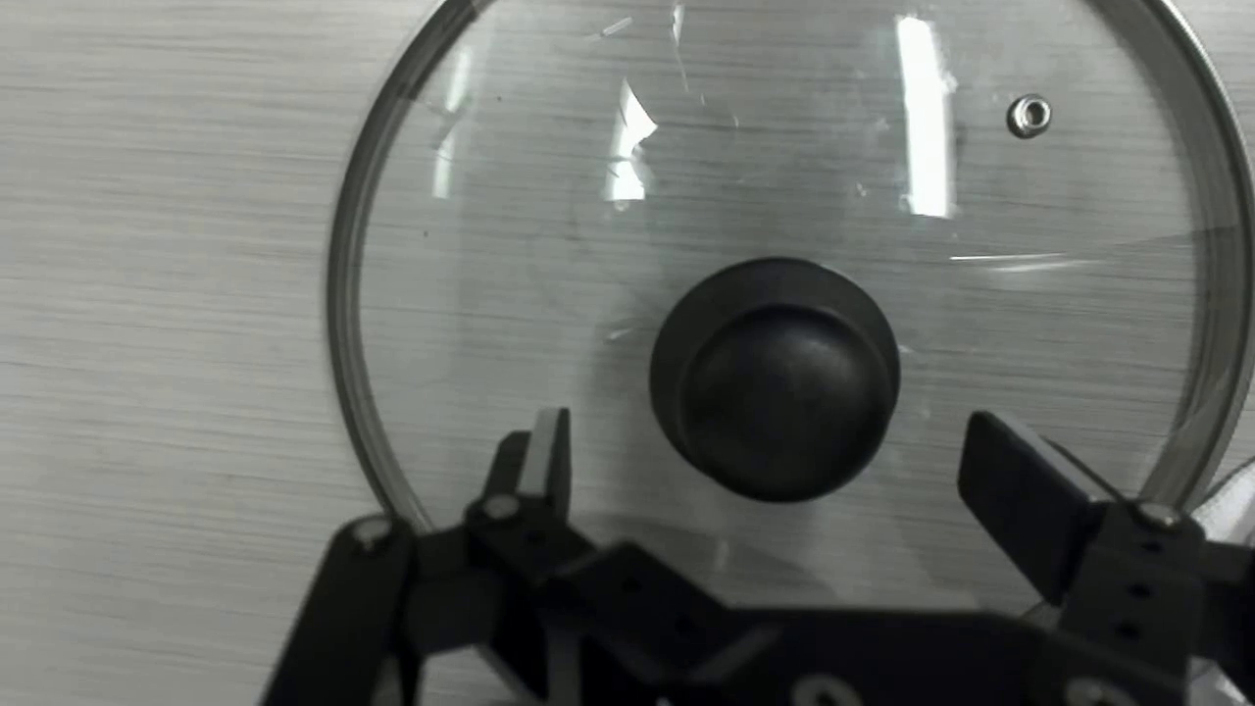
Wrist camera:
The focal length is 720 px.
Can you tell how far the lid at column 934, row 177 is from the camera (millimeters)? 191 millimeters
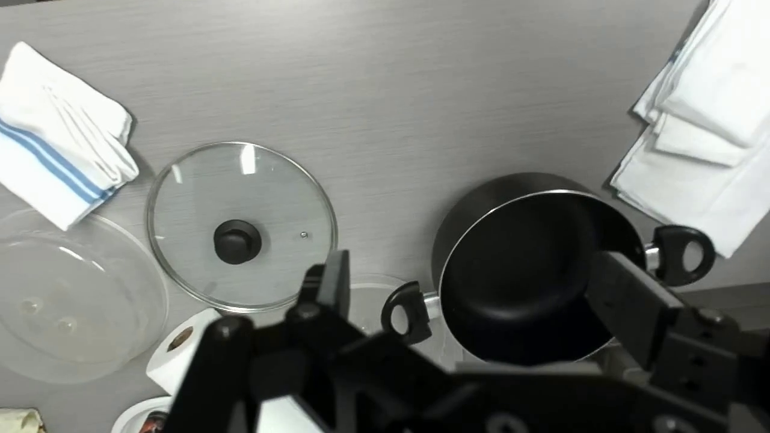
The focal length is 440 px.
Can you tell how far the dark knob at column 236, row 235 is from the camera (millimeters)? 529 millimeters
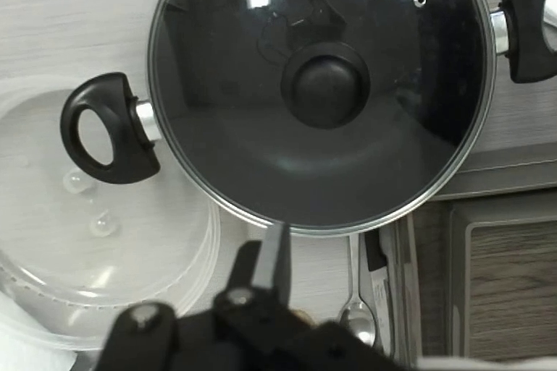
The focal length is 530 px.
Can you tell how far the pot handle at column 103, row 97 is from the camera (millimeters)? 378 millimeters
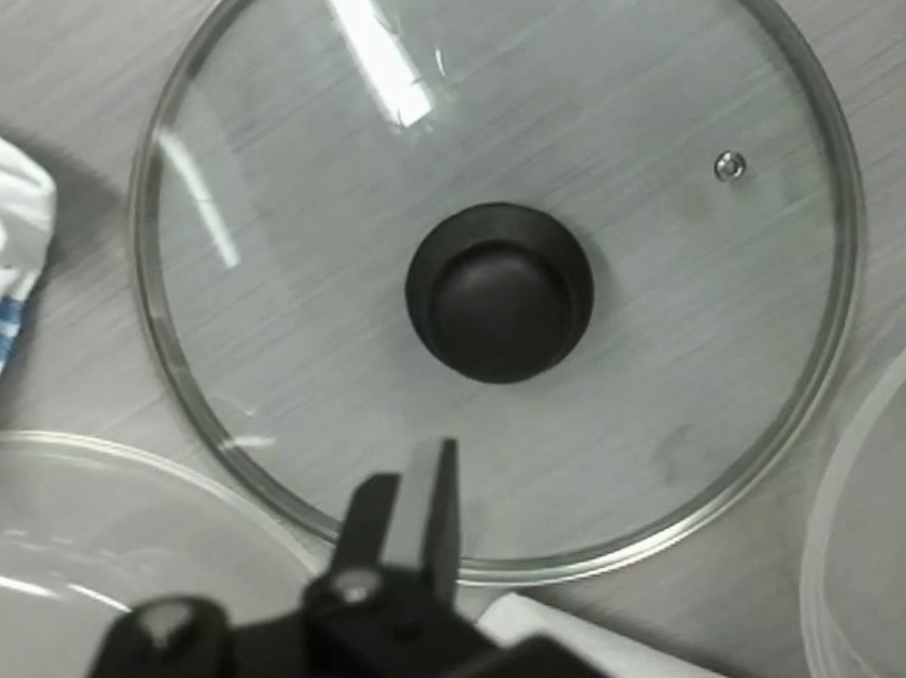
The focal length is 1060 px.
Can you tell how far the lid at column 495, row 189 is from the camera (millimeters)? 361 millimeters
